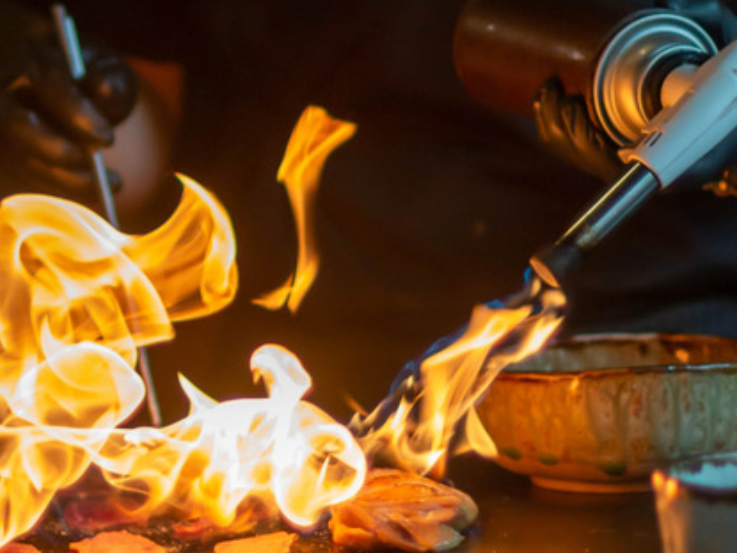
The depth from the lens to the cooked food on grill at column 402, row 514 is 992mm.
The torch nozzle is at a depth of 986mm.
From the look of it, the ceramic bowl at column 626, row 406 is 1028mm from the camera.
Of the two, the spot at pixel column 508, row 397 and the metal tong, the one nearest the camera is the spot at pixel column 508, row 397.
